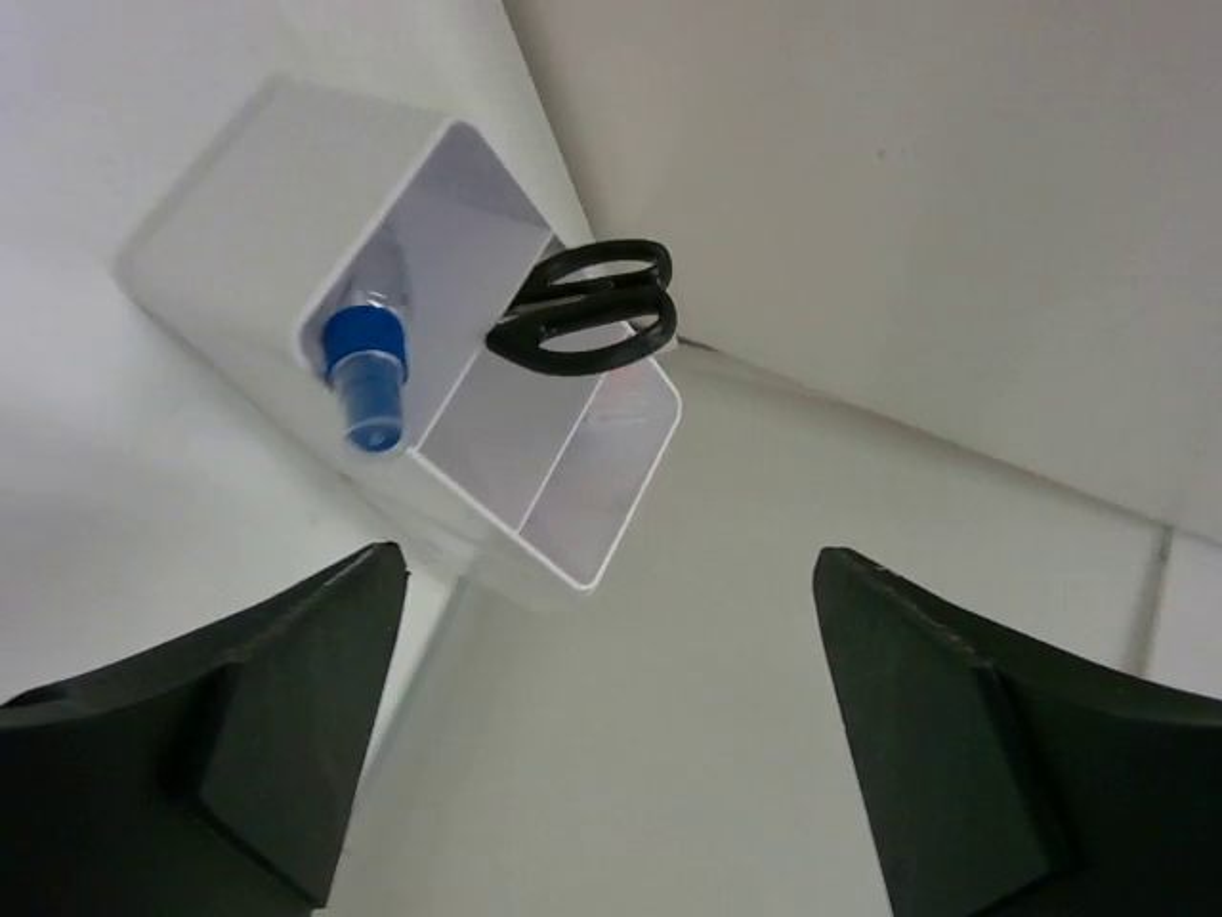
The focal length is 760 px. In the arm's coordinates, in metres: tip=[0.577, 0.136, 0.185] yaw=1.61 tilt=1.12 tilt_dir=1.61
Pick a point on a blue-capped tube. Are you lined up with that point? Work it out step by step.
Blue-capped tube: at (363, 375)
Spot straight below the gripper: (25, 322)
Offset right in the picture ≈ 0.033 m
Offset up in the picture ≈ -0.012 m
Picture right, in the arm's axes = (cos(yaw), sin(yaw)) = (cos(1.61), sin(1.61)) = (-0.039, 0.999)
Picture up, in the arm's axes = (-sin(yaw), cos(yaw)) = (-0.999, -0.039)
Move = offset right * picture right + offset up * picture up = 0.033 * (-0.039, 0.999) + (-0.012) * (-0.999, -0.039) = (0.011, 0.033) m
New position = tip + move = (0.577, 0.136) + (0.011, 0.033) = (0.588, 0.169) m
Length of the move = sqrt(0.011^2 + 0.033^2) = 0.035 m
Lined up (within 0.02 m)? 0.035 >= 0.02, so no
